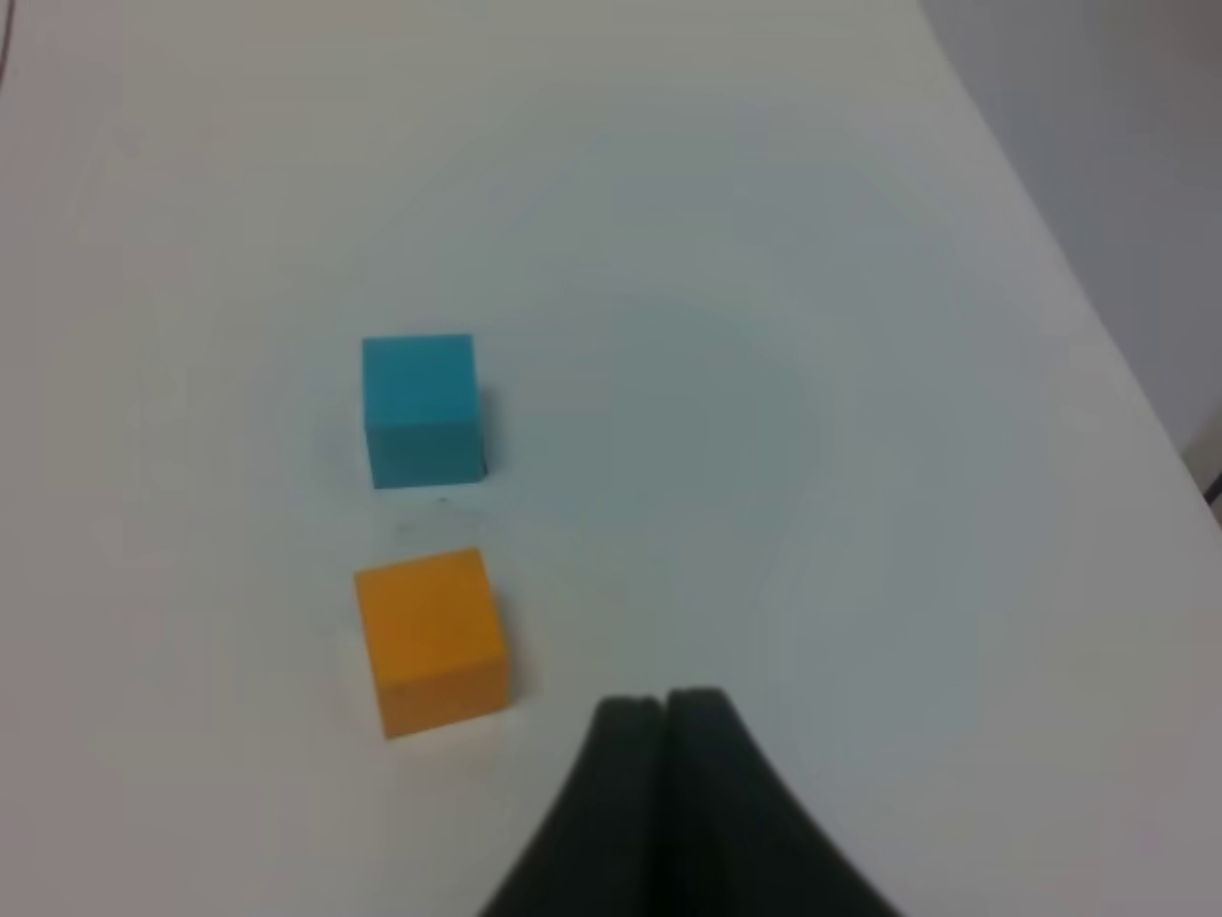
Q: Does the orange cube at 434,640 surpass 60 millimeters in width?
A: No.
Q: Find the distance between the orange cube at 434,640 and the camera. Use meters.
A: ~0.35 meters.
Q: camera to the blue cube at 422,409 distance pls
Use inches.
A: ~16 inches.
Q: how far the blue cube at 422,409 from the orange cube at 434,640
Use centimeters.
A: ~9 centimeters.
